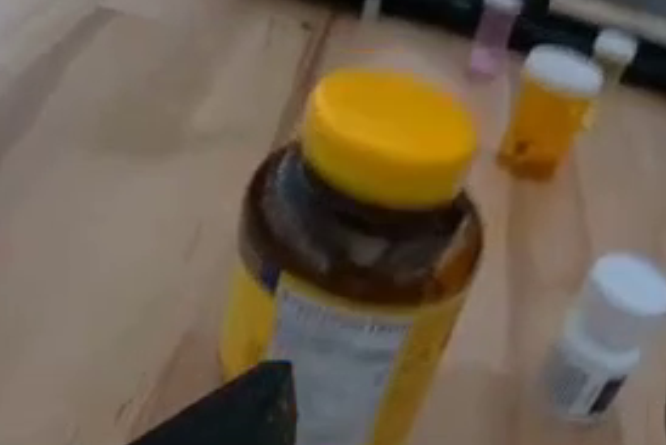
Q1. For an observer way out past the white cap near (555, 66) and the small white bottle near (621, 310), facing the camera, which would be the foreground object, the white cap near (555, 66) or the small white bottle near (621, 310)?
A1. The white cap.

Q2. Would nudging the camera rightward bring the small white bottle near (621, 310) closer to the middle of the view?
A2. Yes.

